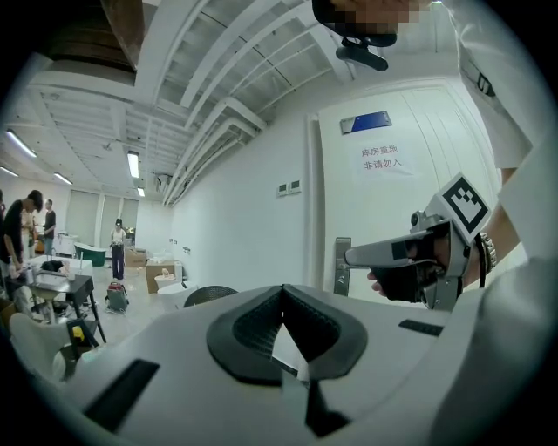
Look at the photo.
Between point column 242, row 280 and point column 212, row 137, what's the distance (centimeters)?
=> ~159.7 centimeters
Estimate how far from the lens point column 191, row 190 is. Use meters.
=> Close to 2.707 meters.
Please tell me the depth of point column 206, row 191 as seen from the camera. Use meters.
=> Close to 2.033 meters.
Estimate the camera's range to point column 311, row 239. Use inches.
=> Roughly 29.8 inches from the viewpoint.
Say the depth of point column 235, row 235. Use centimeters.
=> 130.4 centimeters from the camera.
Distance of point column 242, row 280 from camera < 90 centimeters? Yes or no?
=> no
